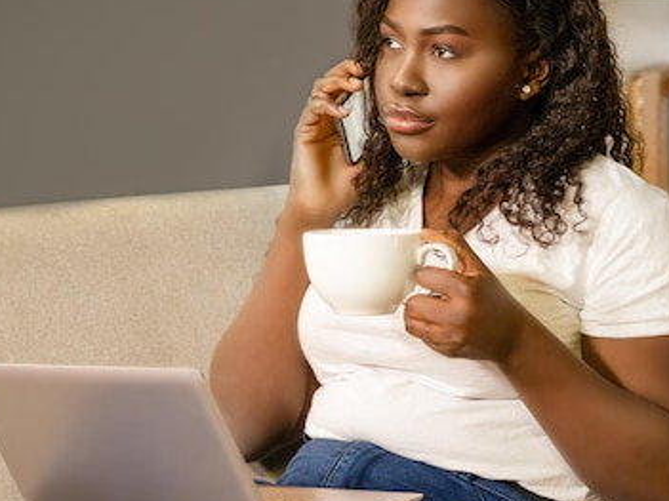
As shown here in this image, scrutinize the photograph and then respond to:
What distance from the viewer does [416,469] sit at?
1.74 metres

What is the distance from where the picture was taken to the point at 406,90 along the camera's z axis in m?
1.77

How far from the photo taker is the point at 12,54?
2.39m

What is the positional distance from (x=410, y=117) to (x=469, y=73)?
69 mm

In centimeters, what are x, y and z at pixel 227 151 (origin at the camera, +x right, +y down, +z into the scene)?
(-15, -14, 272)

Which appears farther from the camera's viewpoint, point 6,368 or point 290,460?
point 290,460

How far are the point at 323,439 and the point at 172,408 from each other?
1.27 ft

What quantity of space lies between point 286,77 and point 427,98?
1036 millimetres

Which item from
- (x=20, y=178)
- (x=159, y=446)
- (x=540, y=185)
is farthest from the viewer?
(x=20, y=178)

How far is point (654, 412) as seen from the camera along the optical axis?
1.67m

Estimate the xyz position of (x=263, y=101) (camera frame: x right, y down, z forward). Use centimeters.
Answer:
(-10, -22, 277)

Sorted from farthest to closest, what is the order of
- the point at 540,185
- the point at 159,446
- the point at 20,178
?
1. the point at 20,178
2. the point at 540,185
3. the point at 159,446

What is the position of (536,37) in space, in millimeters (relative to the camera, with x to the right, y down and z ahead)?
(196, -207, 1821)

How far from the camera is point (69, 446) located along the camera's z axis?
1583mm

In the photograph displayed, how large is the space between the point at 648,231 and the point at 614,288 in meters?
0.06

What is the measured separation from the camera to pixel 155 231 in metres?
2.02

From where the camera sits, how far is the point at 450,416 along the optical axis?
1.74m

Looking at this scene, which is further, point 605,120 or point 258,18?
point 258,18

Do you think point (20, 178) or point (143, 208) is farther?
point (20, 178)

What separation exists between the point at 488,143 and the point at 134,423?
532mm

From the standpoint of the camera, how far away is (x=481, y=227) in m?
1.82

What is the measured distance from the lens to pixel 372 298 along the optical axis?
1550 mm

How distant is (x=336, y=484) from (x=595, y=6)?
1.76ft
